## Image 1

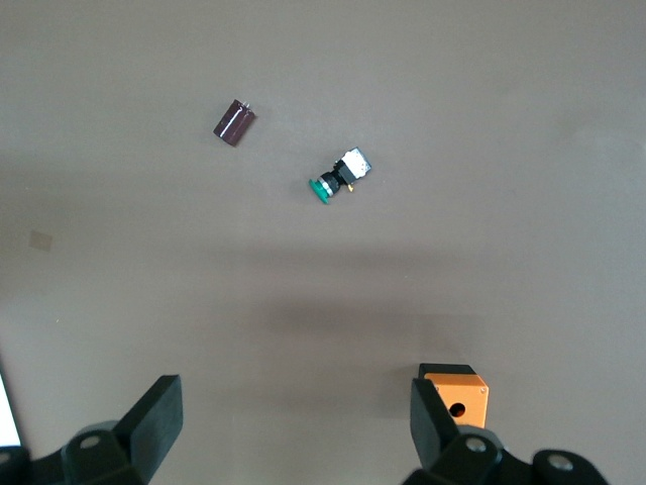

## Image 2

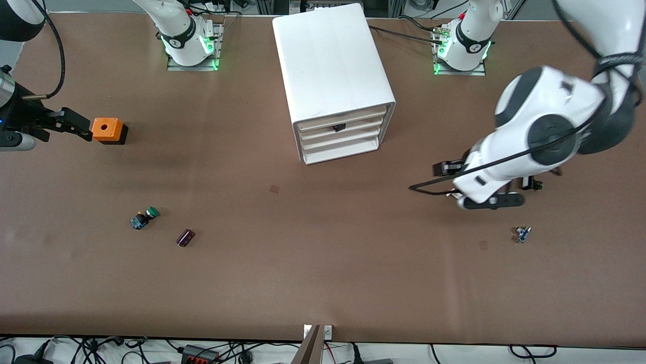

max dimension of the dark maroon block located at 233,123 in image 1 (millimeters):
53
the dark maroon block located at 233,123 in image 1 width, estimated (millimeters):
33
